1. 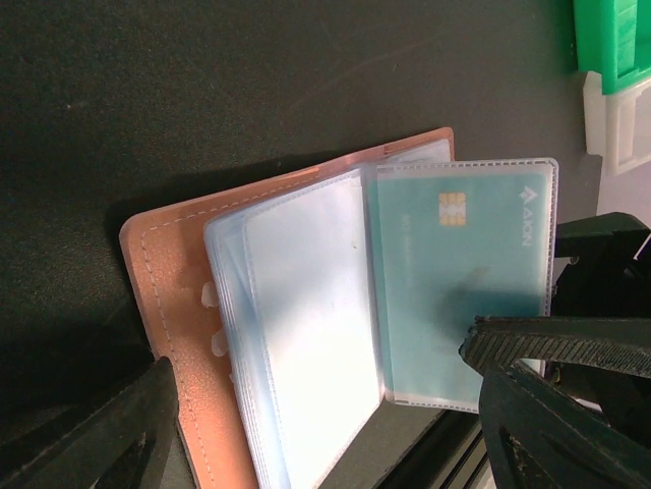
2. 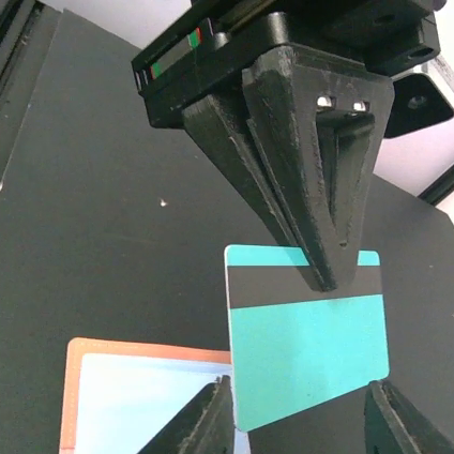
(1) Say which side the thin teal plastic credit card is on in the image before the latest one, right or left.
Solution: Right.
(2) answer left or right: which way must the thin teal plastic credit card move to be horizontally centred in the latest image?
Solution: Left.
